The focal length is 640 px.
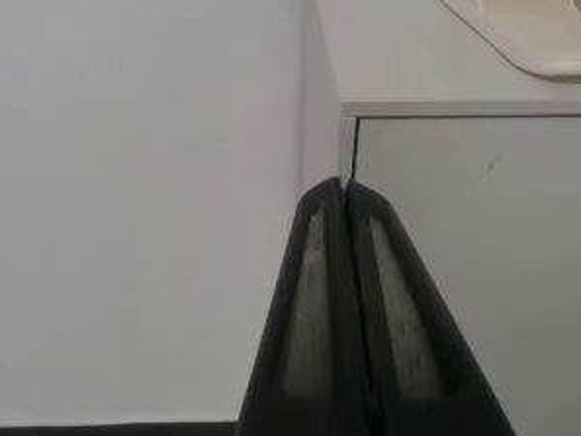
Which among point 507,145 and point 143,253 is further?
point 143,253

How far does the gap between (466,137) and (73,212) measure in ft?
1.34

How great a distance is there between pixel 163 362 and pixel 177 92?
0.34 meters

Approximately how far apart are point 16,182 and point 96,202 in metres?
0.07

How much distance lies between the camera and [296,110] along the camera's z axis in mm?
542

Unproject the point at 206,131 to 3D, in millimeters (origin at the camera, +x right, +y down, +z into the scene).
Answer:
(-74, -75, 554)

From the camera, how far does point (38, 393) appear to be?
29.35 inches

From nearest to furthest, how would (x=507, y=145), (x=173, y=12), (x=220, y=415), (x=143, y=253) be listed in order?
1. (x=507, y=145)
2. (x=173, y=12)
3. (x=143, y=253)
4. (x=220, y=415)

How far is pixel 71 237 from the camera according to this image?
2.005 feet

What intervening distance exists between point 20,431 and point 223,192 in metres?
0.43

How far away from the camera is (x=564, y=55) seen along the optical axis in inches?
12.13

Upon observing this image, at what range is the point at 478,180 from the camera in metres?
0.32

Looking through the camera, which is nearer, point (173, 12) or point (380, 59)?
point (380, 59)

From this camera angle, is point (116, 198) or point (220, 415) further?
point (220, 415)

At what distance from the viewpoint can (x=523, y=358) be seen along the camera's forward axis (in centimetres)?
41.7

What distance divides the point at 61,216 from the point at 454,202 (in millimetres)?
403

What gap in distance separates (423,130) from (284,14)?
9.55 inches

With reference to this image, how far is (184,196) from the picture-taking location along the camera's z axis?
58.9cm

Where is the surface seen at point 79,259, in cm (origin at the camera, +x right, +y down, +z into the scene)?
(-21.0, 4.1, 62.6)

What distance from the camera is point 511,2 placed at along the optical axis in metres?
0.36

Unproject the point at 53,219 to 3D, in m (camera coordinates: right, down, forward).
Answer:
(-0.224, 0.002, 0.597)

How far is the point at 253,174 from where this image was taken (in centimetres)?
58.1

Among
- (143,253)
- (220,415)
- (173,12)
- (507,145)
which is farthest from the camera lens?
(220,415)
